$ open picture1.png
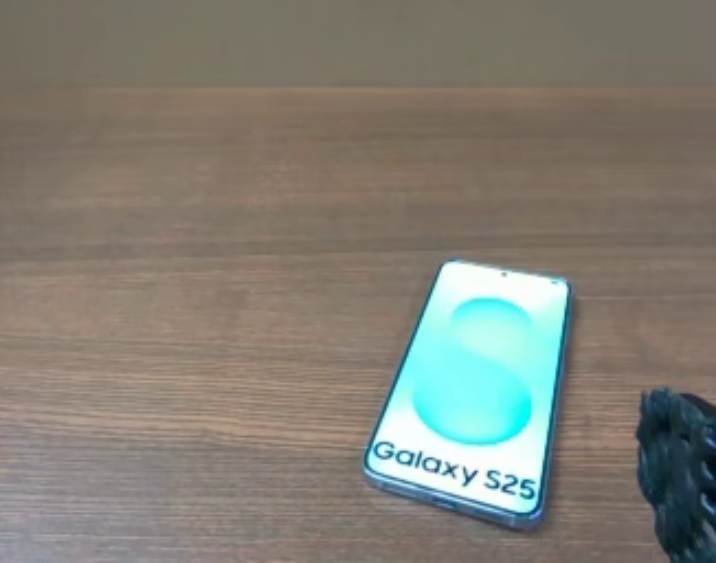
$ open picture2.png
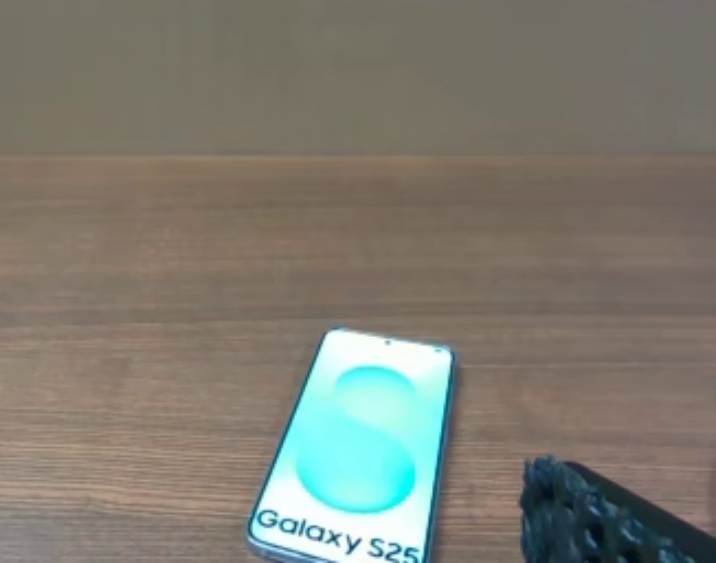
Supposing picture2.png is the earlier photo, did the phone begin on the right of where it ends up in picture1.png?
no
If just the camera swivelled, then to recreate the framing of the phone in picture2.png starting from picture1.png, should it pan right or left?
right
